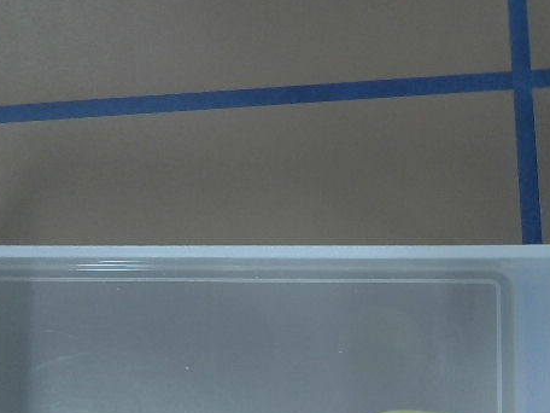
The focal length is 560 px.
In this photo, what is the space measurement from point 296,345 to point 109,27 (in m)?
0.206

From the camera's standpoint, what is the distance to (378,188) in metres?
0.301

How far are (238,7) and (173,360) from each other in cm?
19.7

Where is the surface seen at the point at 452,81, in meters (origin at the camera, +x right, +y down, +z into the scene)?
(0.095, -0.067, 0.303)

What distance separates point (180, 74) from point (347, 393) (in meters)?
0.196

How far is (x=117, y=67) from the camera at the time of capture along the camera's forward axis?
1.060 ft

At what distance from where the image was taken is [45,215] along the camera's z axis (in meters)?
0.319

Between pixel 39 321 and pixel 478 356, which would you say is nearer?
pixel 478 356

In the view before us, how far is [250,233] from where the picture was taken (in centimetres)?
30.6

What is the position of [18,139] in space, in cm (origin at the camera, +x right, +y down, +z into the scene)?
(-14.5, -3.8, 32.5)

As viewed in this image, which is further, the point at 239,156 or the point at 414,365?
the point at 239,156

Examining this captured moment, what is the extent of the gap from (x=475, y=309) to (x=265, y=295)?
0.110 m

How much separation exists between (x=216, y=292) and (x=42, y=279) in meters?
0.098

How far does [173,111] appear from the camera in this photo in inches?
12.49

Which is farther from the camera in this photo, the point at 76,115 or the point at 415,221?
the point at 76,115

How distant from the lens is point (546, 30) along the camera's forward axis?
0.300 meters

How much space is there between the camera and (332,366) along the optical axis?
292mm

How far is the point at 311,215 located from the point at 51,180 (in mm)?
148

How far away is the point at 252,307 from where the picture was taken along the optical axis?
11.82 inches

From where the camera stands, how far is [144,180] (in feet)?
1.034

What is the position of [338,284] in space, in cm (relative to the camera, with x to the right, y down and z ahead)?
(3.4, 4.1, 29.6)
